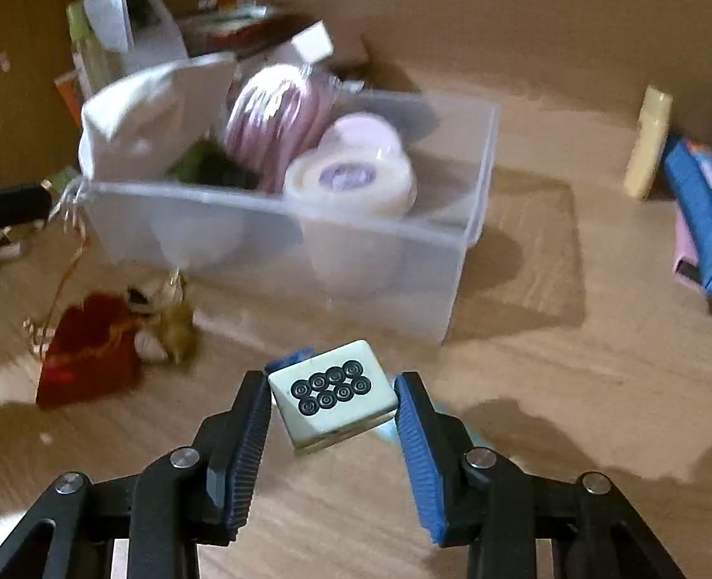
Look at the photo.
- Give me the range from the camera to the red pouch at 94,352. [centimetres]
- Around 19.0 cm
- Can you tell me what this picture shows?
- A black gripper holds a white mahjong tile with eight circles on its face above a wooden surface, with a clear plastic box of assorted items, a red pouch and a few other objects behind it.
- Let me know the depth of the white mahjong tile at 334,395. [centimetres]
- Around 11.1 cm
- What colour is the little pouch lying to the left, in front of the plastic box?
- The little pouch is red.
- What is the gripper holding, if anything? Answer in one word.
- Tile
